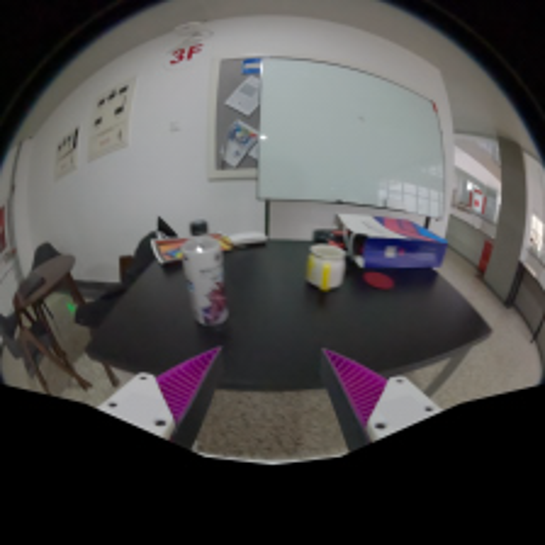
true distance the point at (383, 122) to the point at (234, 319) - 48.9 in
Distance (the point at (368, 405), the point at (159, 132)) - 69.6 in
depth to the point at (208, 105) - 42.7 in
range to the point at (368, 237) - 22.8 in
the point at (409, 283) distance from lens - 21.2 in
